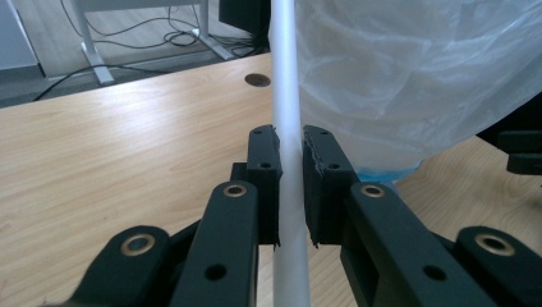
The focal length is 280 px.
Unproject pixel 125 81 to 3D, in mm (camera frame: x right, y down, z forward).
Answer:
(-787, -393, 1496)

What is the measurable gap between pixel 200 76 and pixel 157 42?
1.631 metres

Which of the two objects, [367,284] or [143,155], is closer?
[367,284]

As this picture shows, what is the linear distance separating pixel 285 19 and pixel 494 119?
8.10 inches

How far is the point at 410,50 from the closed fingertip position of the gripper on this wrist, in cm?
13.3

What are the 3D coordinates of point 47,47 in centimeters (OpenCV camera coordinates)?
(-130.4, -61.8, 160.9)

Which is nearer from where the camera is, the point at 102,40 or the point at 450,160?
the point at 450,160

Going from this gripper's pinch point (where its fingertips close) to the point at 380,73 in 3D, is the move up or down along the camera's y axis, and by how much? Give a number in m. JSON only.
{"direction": "up", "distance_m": 0.060}

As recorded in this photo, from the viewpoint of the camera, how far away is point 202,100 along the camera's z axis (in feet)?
1.463

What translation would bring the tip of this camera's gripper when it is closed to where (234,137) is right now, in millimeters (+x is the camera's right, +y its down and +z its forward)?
(-61, -25, 283)

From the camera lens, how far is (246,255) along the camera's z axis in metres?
0.054

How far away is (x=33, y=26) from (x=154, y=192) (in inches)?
85.90

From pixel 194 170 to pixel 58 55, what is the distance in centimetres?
176.1

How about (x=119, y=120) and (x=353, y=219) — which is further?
(x=119, y=120)

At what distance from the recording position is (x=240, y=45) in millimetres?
2009

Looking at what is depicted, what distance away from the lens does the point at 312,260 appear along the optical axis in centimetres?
28.1

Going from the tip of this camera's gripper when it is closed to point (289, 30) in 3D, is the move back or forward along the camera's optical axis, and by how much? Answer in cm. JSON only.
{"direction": "forward", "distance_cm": 2.2}

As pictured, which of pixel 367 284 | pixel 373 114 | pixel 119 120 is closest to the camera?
pixel 367 284

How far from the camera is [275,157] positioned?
8.8cm

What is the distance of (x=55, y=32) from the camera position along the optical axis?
1.750 m

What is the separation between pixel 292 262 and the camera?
0.090 metres

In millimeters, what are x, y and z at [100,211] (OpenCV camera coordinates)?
(-175, 60, 283)

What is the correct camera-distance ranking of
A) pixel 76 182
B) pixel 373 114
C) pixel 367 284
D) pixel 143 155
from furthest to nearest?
pixel 143 155
pixel 76 182
pixel 373 114
pixel 367 284

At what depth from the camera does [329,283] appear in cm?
26.7

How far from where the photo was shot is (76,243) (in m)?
0.257

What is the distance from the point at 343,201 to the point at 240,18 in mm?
2002

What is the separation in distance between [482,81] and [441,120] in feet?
0.136
